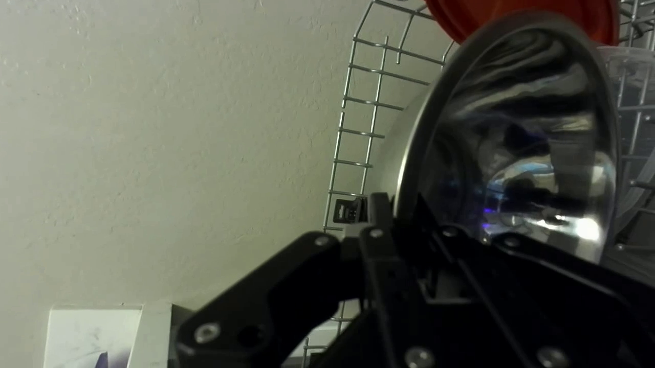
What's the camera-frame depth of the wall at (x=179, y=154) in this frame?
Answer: 54.1 cm from the camera.
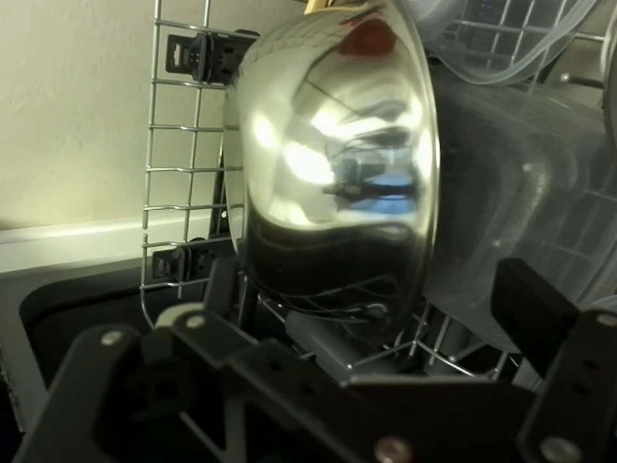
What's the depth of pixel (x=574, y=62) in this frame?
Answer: 28.1 cm from the camera.
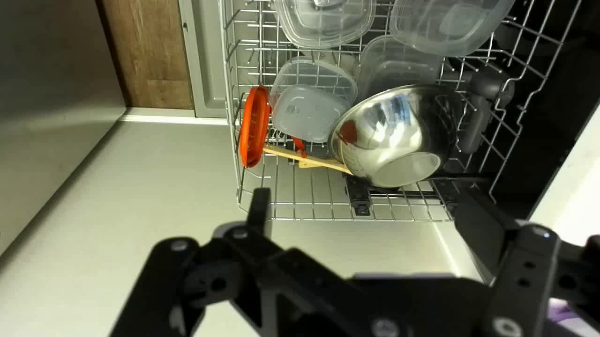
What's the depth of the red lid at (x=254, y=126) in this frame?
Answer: 66.6 cm from the camera.
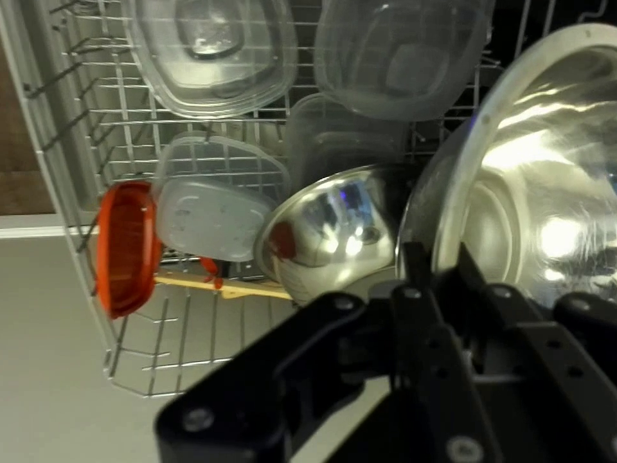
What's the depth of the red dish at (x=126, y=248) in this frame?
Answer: 58.9 cm from the camera.
